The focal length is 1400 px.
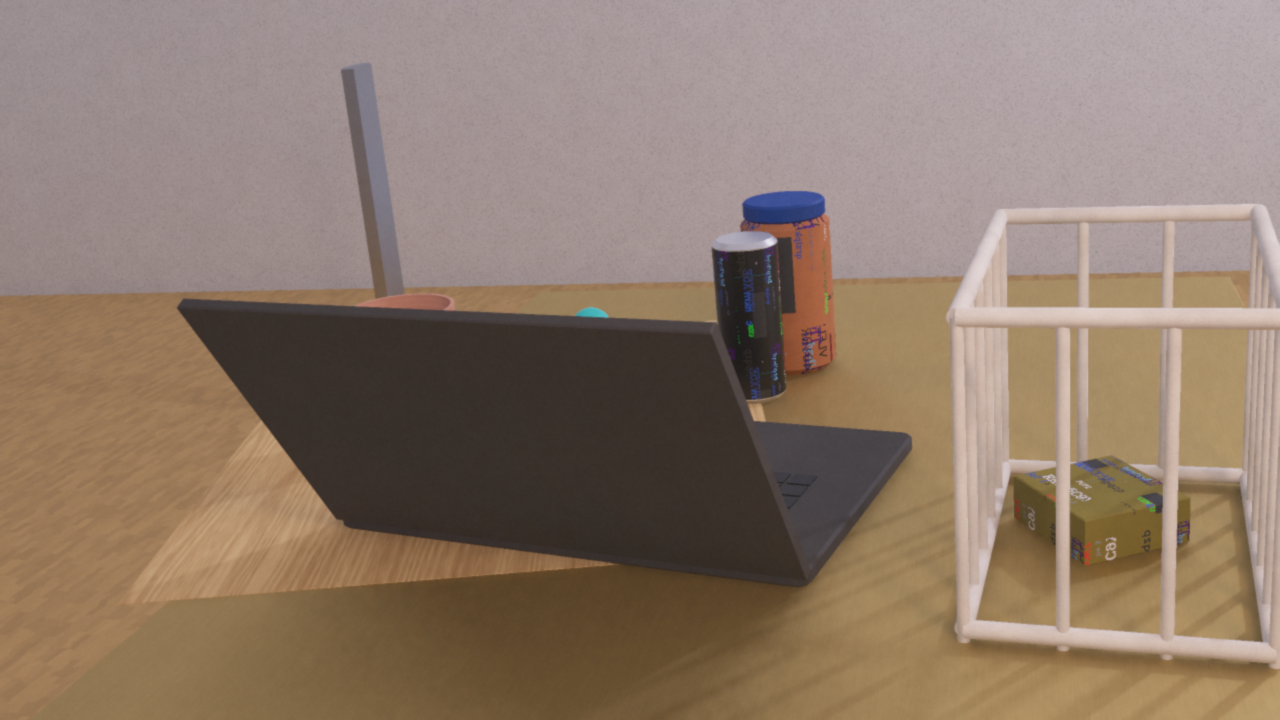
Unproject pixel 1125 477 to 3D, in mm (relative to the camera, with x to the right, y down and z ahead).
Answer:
(300, 73, 864)

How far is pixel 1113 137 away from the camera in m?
3.921

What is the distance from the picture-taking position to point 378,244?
125.88 inches

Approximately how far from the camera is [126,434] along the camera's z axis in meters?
3.445

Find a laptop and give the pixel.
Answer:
[547, 435]

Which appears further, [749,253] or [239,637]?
[749,253]

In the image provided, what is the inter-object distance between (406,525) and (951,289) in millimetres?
698

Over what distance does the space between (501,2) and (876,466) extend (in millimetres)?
3555

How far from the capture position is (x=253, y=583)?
90.1cm

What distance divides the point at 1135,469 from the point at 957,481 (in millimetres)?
211

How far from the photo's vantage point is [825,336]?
47.22 inches

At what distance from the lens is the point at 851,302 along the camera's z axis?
4.623ft

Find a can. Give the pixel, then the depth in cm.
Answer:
[751, 311], 111.5 cm

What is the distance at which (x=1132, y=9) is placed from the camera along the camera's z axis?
380.5cm

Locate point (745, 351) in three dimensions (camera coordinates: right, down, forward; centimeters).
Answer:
(8.5, -0.7, 112.6)

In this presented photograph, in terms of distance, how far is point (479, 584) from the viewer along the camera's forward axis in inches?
34.26

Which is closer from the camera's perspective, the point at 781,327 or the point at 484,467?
the point at 484,467

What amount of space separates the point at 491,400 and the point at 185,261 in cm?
435.3

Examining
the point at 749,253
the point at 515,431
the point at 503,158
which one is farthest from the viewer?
the point at 503,158
